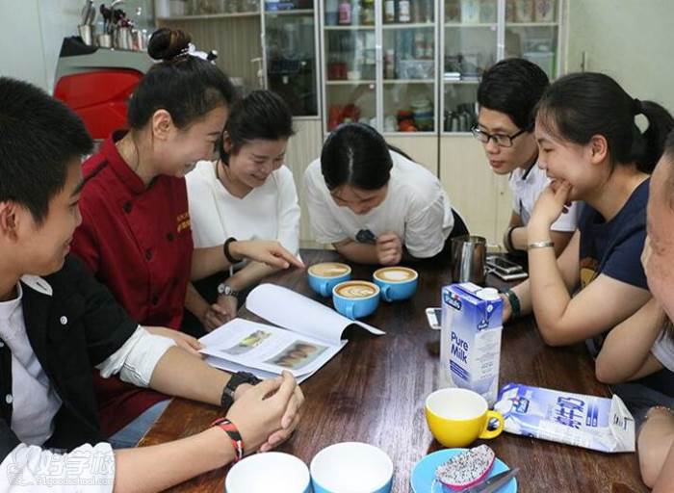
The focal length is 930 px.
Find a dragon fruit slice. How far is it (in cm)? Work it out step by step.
Position in the image: (466, 468)
Edge pixels: (440, 481), (494, 454)
Size in pixels = √((494 - 440)² + (481 - 454)²) = 60 px
Physical size ≈ 9.3 cm
Depth = focal length × physical size / size in pixels = 930 × 9.3 / 60 = 144.2 cm
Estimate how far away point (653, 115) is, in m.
1.973
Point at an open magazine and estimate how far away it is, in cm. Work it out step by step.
Position in the image: (283, 340)
Edge pixels: (202, 350), (381, 330)
Size in pixels = √((381 - 202)² + (350 - 330)²) = 180 px
Physical size ≈ 36.6 cm
Depth = focal length × physical size / size in pixels = 930 × 36.6 / 180 = 189.1 cm
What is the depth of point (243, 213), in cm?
267.4
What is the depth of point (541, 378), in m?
1.718
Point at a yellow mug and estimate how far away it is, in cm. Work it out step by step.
Position in the image: (460, 417)
Edge pixels: (426, 408), (503, 428)
Size in pixels = √((503 - 426)² + (428 - 408)²) = 80 px
Physical size ≈ 13.0 cm
Depth = focal length × physical size / size in pixels = 930 × 13.0 / 80 = 151.1 cm
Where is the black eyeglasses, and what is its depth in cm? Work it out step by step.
Position in the image: (495, 137)
Edge pixels: (473, 134), (523, 133)
Size in pixels = √((523 - 473)² + (134 - 133)²) = 50 px
Physical size ≈ 13.1 cm
Depth = focal length × physical size / size in pixels = 930 × 13.1 / 50 = 243.7 cm
